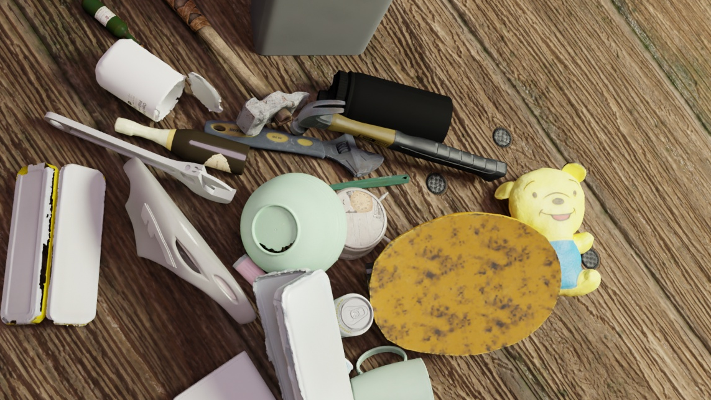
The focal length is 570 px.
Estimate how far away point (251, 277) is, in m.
0.79
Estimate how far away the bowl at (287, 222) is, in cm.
76.4
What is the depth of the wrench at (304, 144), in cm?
85.9
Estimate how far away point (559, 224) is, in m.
0.86
